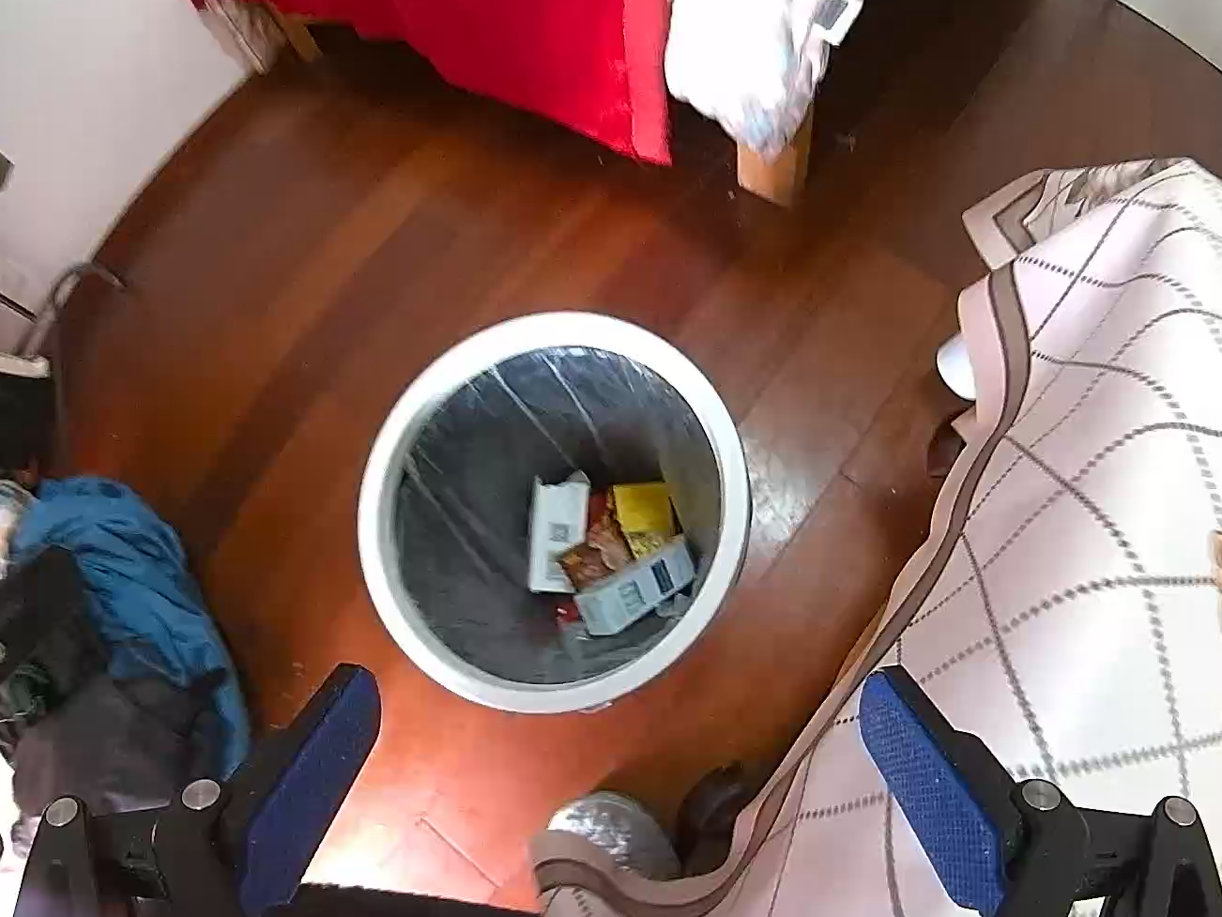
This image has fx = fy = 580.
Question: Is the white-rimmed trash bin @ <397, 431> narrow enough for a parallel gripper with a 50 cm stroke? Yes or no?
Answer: yes

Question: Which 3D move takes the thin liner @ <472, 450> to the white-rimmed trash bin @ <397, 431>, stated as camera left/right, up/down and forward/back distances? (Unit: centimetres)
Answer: left: 3.7, up: 0.7, back: 7.1

